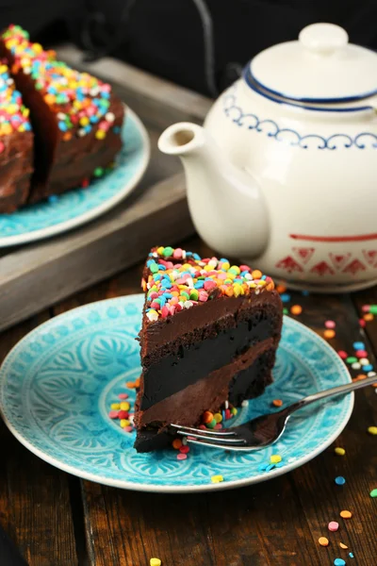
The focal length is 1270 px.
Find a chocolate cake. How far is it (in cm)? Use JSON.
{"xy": [201, 340], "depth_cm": 67.0}
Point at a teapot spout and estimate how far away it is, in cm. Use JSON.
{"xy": [219, 193], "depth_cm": 74.3}
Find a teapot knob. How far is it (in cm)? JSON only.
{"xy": [323, 38], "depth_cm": 73.6}
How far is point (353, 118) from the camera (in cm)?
73.6
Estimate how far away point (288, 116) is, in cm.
74.0
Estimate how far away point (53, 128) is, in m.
0.839
